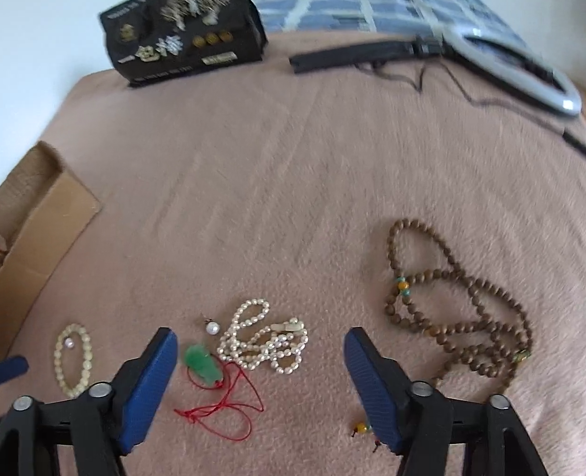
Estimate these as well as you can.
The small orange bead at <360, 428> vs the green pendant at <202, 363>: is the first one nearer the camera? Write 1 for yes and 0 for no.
1
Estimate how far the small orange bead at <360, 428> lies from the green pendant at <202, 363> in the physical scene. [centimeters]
Looks like 10.4 cm.
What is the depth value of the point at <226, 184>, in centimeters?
Estimated at 23.5 cm.
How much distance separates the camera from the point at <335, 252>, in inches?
7.5 in or so.
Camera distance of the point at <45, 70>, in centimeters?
Estimated at 36.6 cm.
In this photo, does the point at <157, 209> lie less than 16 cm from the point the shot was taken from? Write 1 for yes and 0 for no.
0
